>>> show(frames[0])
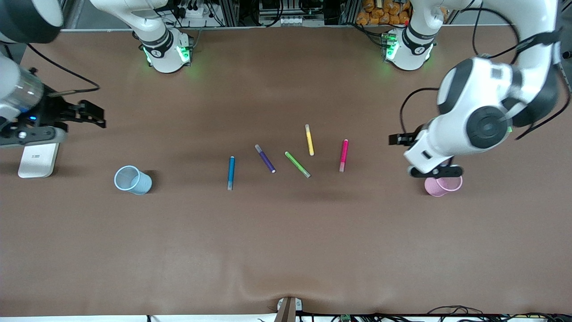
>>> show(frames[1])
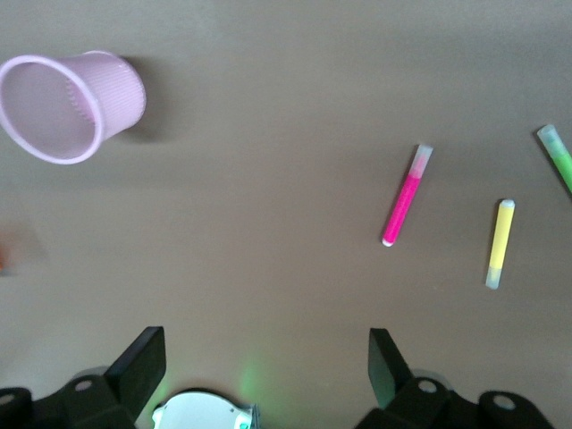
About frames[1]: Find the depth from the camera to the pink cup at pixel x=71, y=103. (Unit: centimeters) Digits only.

37.3

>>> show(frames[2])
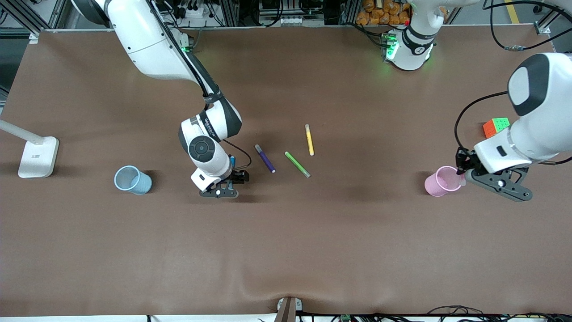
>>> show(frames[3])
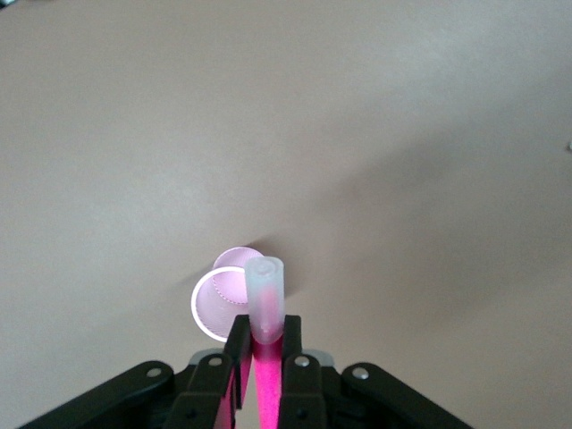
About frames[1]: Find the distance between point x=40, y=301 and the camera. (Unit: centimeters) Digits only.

54.0

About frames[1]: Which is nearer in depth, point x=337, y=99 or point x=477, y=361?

point x=337, y=99

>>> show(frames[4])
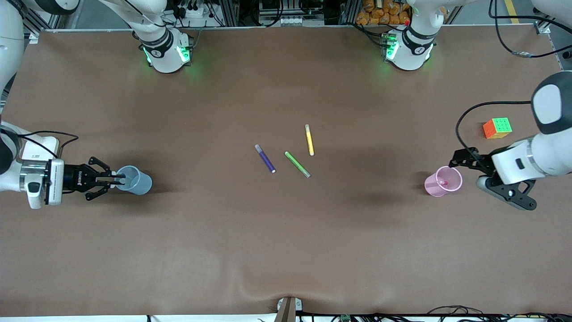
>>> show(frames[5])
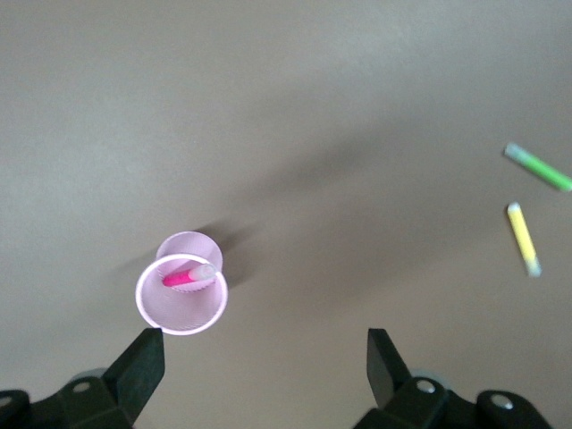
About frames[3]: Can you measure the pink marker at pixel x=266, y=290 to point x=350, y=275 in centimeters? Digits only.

35.6

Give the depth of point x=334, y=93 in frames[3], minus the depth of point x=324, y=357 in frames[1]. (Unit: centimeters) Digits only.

-12.5

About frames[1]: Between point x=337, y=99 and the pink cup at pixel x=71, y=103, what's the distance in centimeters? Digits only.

28.8

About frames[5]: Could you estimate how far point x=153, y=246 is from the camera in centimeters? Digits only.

43.5

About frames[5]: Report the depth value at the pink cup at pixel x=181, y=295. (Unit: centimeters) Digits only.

44.0

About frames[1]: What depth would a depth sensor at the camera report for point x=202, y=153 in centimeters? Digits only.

40.6

